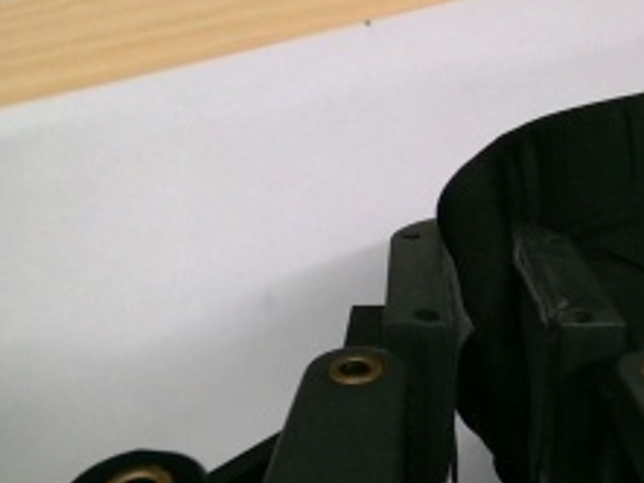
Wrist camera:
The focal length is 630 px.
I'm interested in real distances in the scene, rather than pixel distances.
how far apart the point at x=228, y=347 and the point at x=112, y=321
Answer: 3.5 centimetres
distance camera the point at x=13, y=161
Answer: 23.0 centimetres
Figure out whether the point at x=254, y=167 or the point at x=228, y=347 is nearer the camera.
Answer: the point at x=228, y=347
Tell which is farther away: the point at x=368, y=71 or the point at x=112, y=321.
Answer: the point at x=368, y=71
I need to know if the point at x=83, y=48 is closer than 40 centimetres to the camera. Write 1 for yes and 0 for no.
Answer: 1
